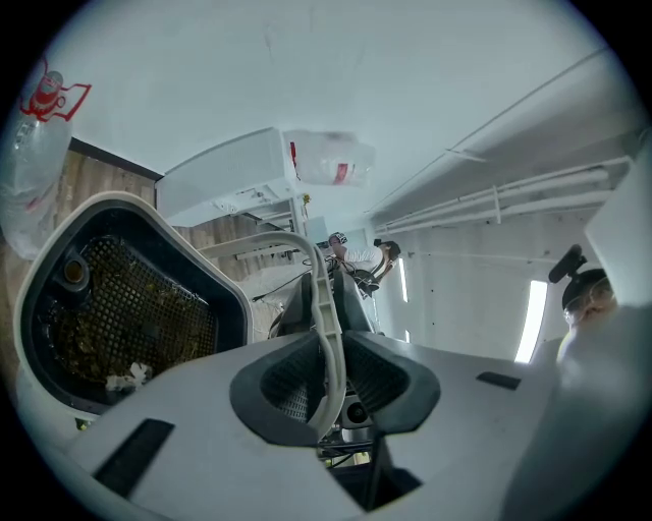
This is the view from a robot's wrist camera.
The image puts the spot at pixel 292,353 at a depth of 8 centimeters.
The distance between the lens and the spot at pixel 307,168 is 72 centimeters.
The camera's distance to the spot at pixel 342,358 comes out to 9 centimeters.
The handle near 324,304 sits 11 centimeters from the camera.
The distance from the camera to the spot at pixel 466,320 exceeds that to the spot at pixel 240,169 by 181 centimeters.
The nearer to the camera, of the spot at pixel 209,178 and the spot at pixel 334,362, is the spot at pixel 334,362.
